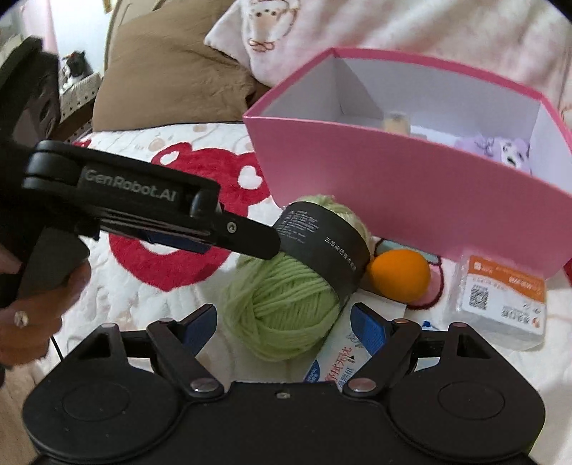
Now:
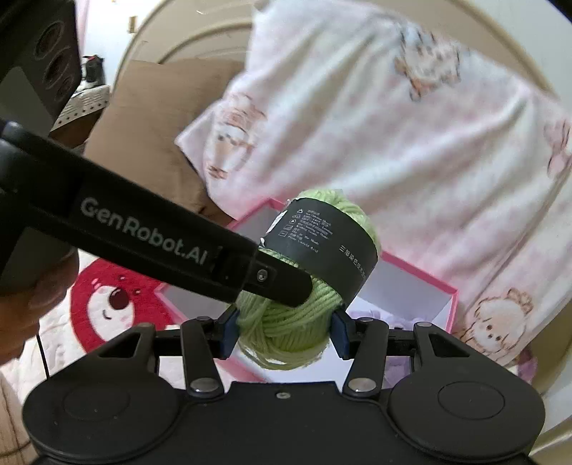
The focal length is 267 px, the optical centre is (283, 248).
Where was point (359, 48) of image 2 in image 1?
out of view
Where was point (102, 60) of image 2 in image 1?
[83, 53]
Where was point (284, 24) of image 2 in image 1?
out of view
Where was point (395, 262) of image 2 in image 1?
[480, 74]
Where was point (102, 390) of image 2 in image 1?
on the gripper
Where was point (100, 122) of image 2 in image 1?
[105, 84]
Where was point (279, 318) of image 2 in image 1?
moved
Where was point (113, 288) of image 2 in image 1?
hidden
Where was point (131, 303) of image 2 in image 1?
hidden
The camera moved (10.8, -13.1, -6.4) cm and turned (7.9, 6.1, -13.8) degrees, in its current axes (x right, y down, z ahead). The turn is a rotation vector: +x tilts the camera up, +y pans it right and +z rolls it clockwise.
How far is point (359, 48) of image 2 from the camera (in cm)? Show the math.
Same point in image 1: out of view, so can't triangulate
Depth by eye ≈ 24.8 cm
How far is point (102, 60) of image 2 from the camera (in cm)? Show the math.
Same point in image 1: (83, 53)
Lens distortion: too large to triangulate
Depth by eye ≈ 92.7 cm
